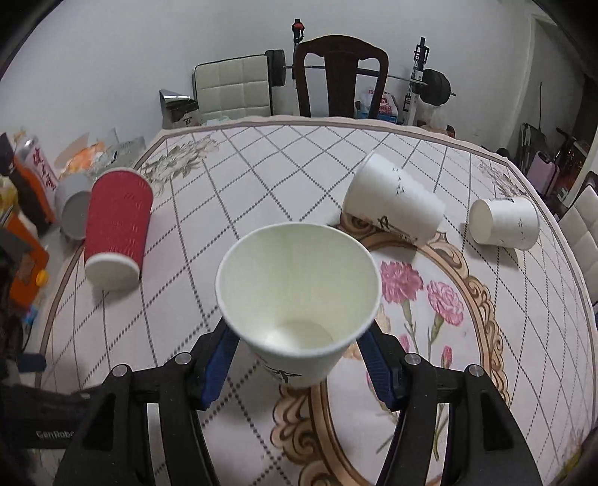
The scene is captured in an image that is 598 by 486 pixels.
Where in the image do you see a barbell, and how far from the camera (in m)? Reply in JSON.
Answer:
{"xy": [433, 84], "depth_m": 1.186}

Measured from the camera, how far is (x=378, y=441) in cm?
11.5

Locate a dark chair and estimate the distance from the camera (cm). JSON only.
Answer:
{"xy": [342, 75], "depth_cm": 76.8}

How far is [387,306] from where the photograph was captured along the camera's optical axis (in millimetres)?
181

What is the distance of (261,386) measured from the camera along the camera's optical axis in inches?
5.70

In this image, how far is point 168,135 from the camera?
0.414m

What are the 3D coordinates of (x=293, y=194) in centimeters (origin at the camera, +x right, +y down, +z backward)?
(-0.6, -6.9, -26.4)

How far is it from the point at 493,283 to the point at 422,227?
0.398ft

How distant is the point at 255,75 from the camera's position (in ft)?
2.832

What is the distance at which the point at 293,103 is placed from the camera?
1.732m

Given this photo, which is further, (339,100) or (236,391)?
(339,100)

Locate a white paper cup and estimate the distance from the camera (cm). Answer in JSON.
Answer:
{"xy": [299, 299], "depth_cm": 13.9}

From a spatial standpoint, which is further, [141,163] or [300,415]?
[141,163]

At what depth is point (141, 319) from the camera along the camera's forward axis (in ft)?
0.565

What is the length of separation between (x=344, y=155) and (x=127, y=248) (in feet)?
1.008

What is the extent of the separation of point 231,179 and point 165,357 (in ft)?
0.754

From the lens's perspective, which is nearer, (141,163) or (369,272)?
(369,272)

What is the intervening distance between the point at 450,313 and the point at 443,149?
1.189 ft

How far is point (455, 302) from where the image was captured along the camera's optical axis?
178 mm

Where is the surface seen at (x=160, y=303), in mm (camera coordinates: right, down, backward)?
(-127, 46, -183)
